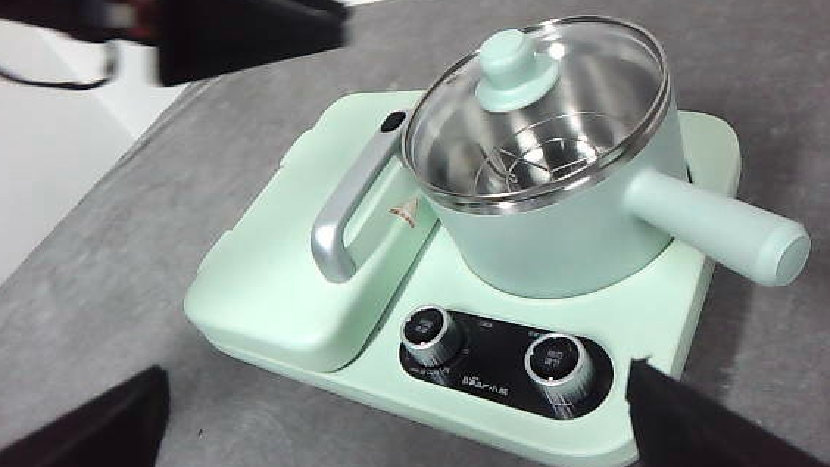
Perspective aside, which is smaller, the lid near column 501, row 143 or the knob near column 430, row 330? Format: JSON
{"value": "knob"}
To reach the lid in this image, which way should the knob go vertically? Format: JSON
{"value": "up"}
